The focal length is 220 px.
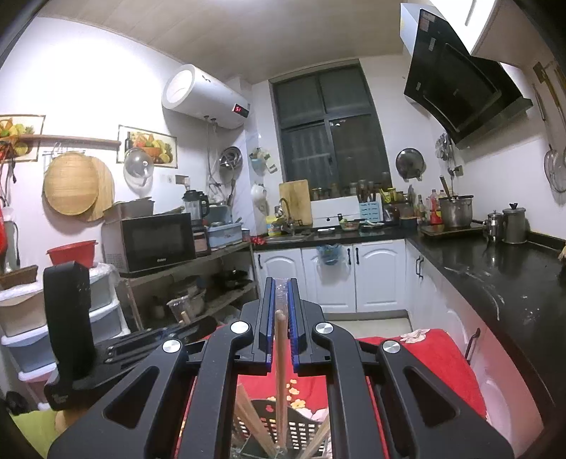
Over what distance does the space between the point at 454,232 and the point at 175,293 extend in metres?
1.633

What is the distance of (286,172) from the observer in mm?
2420

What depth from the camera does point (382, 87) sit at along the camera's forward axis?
1795 mm

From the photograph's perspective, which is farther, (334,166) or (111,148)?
(334,166)

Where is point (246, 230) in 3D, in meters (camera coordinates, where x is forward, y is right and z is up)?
(1.962, -0.331, -0.004)

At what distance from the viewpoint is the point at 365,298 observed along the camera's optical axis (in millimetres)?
1596

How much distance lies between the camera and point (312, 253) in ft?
5.584

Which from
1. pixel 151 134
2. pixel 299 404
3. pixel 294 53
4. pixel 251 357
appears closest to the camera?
pixel 251 357

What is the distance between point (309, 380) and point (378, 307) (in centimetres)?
136.4

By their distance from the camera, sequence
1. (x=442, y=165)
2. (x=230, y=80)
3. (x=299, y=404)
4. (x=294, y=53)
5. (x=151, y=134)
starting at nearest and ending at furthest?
(x=299, y=404), (x=151, y=134), (x=442, y=165), (x=294, y=53), (x=230, y=80)

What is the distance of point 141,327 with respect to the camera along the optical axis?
0.811m

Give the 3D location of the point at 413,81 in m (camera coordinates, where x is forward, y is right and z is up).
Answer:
(0.958, 0.826, 0.942)

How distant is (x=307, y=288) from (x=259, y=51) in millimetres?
2427

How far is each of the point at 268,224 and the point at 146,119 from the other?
1.591 meters

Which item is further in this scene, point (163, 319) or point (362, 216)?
point (362, 216)

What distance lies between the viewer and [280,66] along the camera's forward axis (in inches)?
81.38

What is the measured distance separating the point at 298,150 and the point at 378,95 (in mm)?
1130

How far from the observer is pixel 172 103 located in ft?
4.438

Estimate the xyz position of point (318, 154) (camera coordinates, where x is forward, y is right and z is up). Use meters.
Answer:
(2.329, 0.395, 0.842)

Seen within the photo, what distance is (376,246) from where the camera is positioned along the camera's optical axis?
1512 millimetres

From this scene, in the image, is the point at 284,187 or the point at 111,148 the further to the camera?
the point at 284,187

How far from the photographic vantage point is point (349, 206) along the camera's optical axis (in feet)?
6.857

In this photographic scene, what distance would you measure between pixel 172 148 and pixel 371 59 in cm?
232.0
